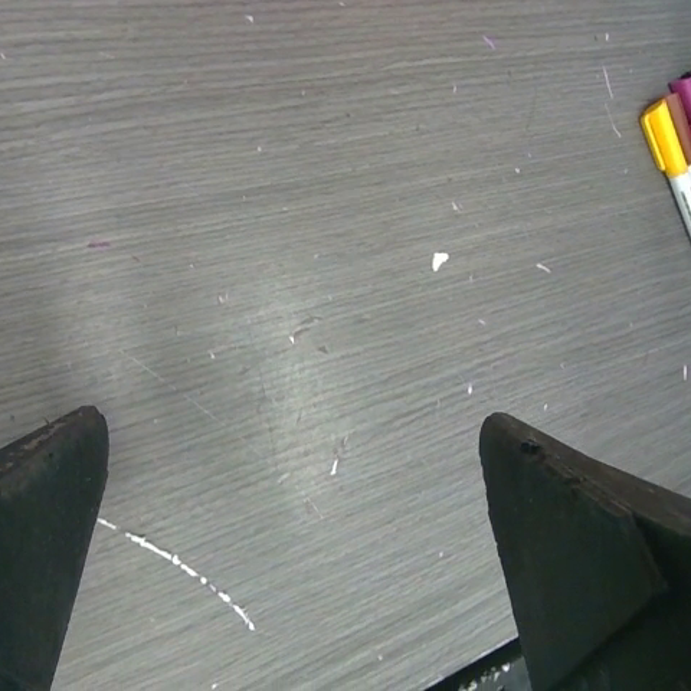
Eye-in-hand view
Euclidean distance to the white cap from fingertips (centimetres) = not in this picture
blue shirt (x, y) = can't see any blue shirt
